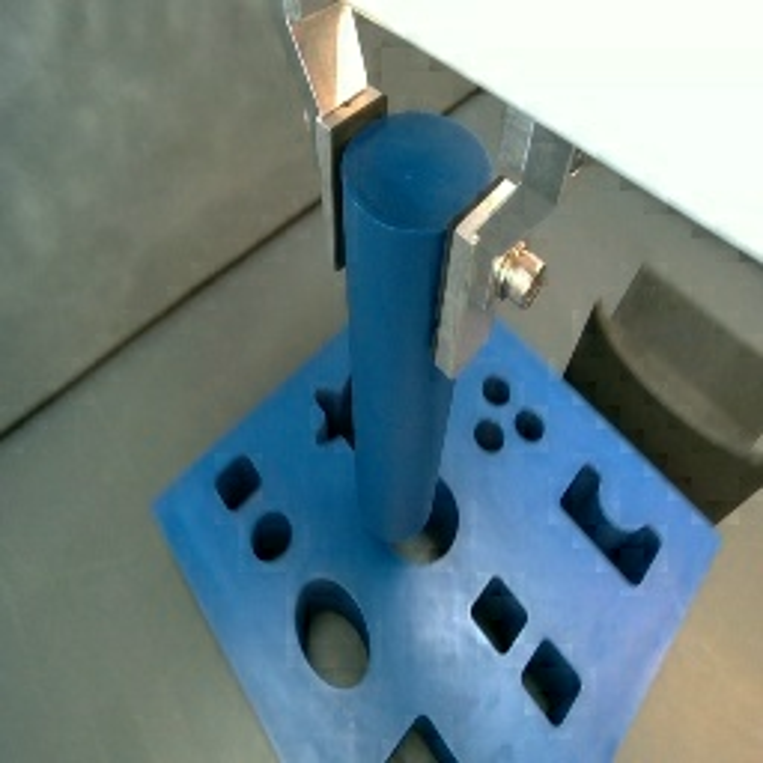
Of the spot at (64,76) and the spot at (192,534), the spot at (64,76) is higher.
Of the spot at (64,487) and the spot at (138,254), the spot at (64,487) is lower.
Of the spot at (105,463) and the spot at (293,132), the spot at (105,463) is lower.
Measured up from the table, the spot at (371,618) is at 5.0 cm.
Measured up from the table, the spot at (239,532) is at 5.0 cm.
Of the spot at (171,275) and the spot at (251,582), the spot at (171,275) is lower.
